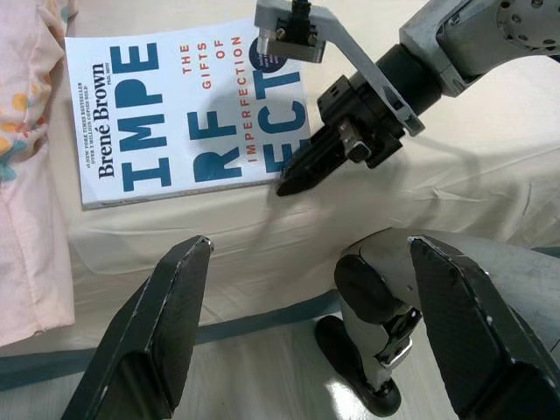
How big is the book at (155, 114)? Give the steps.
Real size ≈ 20.6 cm
Endpoints: (75, 123), (304, 99)
Size in pixels = √((304 - 75)² + (123 - 99)²) = 230 px
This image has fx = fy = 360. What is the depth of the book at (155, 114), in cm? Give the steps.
Depth = focal length · real size / size in pixels = 360 · 20.6 / 230 = 32.2 cm
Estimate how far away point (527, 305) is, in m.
0.244
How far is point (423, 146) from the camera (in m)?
0.355
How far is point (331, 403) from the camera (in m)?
0.617
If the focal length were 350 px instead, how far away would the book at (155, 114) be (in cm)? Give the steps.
Depth = focal length · real size / size in pixels = 350 · 20.6 / 230 = 31.3 cm
